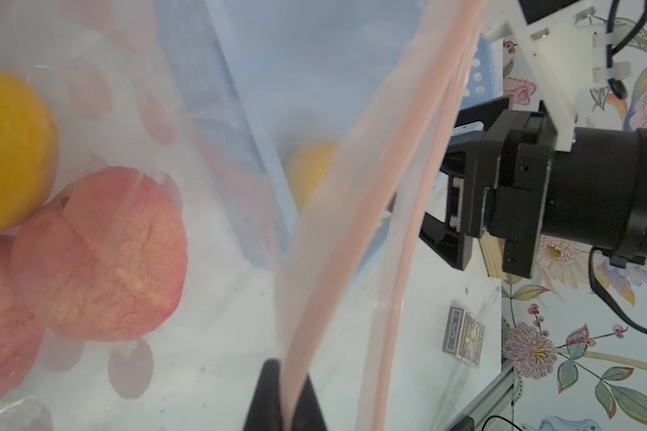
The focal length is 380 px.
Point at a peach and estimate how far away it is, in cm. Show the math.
Location: (98, 260)
Endpoints: (55, 198), (158, 326)
Size in the image = sqrt((158 - 55)**2 + (326 - 198)**2) = 164 px
True size ~ 6.2 cm
Distance from the camera = focal length * true size / size in the image = 380 * 6.2 / 164 = 14.4 cm
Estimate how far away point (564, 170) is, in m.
0.18
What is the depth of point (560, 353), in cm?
66.6
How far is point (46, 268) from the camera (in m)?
0.14
